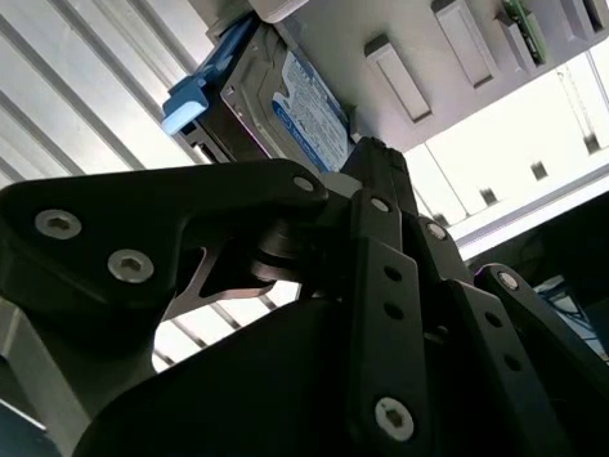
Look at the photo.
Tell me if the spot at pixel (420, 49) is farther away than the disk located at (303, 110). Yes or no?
Yes.
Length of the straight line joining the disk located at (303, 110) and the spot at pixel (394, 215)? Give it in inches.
5.4 inches.
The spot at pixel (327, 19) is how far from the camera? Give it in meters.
0.295 meters.
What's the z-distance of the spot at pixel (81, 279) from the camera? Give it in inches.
2.8 inches.
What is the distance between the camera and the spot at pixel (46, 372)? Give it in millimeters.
75 millimeters.
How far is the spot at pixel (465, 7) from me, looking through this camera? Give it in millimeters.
278 millimeters.
